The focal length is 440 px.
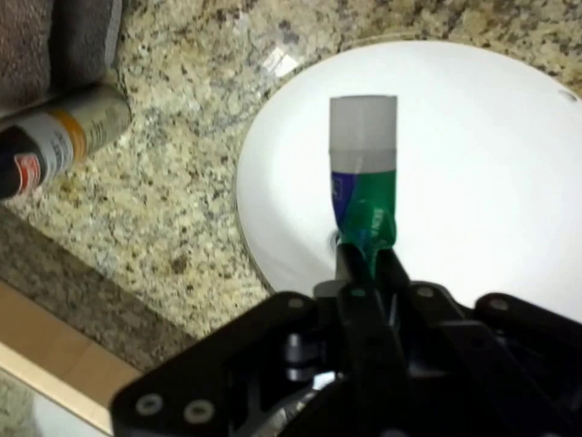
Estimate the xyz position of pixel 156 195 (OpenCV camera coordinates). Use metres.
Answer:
(-0.139, -0.024, 0.458)

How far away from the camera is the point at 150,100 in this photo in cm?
41.1

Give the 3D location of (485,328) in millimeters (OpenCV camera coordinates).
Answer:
(45, 25, 103)

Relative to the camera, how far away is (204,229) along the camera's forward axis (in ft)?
1.54

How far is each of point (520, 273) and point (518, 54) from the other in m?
0.21

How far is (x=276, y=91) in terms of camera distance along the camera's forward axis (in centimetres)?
39.0

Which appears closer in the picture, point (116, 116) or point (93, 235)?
point (116, 116)

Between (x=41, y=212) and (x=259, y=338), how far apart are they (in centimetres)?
47.2

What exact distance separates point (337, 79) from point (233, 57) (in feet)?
0.30

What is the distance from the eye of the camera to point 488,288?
453 millimetres

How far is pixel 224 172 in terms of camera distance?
1.424 feet

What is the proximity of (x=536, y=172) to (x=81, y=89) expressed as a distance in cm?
40.1

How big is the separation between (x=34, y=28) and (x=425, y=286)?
32.8cm

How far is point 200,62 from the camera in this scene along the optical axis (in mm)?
387

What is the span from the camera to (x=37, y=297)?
44.8 centimetres

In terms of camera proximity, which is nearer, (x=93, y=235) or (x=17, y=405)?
(x=93, y=235)

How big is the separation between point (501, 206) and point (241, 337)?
14.47 inches

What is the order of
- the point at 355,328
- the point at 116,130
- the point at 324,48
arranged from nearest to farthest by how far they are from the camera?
the point at 355,328 < the point at 324,48 < the point at 116,130

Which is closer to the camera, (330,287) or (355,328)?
(355,328)

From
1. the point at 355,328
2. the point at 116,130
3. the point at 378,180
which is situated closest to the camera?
the point at 355,328

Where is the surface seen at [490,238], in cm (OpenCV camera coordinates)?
(19.0, 1.9, 42.6)

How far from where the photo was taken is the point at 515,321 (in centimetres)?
11.3

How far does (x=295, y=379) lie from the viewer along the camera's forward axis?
0.399ft
